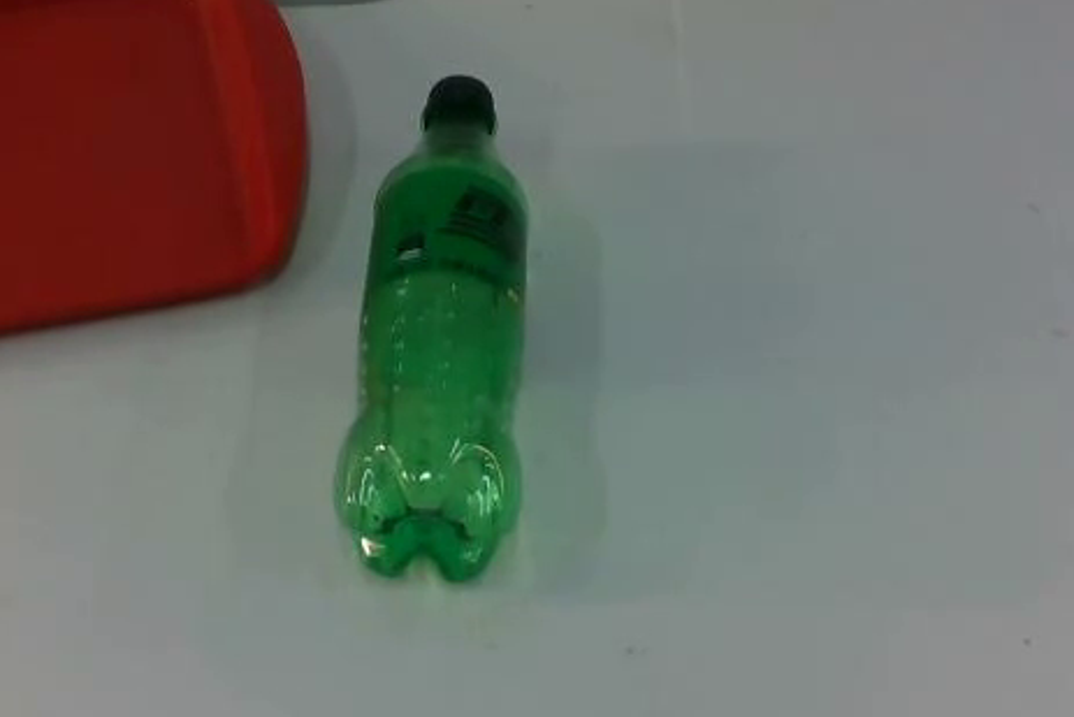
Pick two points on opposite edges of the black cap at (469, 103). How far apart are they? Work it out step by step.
Physical size ≈ 2.7 cm
Endpoints: (428, 101), (493, 105)
Size in the image = √((493 − 428)² + (105 − 101)²) = 65 px
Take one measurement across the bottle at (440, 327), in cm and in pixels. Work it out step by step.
Physical size ≈ 5.8 cm
Endpoints: (361, 326), (523, 329)
Size in the image = √((523 − 361)² + (329 − 326)²) = 162 px
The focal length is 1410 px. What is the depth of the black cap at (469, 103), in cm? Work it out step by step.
Distance = focal length × physical size / size in the image = 1410 × 2.7 / 65 = 58.6 cm
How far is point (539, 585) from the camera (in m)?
0.48
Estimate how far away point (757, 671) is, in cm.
45.6
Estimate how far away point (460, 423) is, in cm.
46.3
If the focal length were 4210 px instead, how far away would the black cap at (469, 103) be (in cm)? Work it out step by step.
Distance = focal length × physical size / size in the image = 4210 × 2.7 / 65 = 174.9 cm
